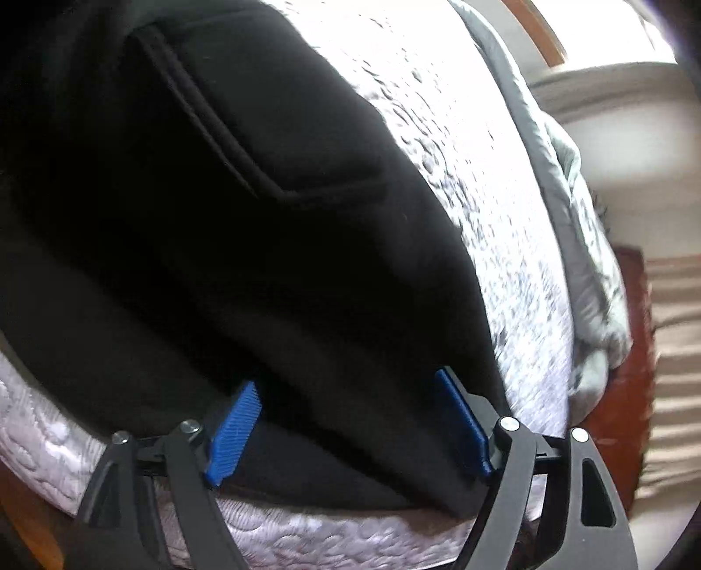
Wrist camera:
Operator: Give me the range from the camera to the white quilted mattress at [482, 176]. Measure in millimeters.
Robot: 318 millimeters
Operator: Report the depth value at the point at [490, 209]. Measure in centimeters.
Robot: 31.6 centimeters
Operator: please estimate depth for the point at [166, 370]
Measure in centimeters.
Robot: 8.4 centimeters
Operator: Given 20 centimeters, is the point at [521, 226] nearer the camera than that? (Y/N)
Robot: N
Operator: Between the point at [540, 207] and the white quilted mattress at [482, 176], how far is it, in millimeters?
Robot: 582 millimeters
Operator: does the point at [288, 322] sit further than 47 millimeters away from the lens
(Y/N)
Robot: Y
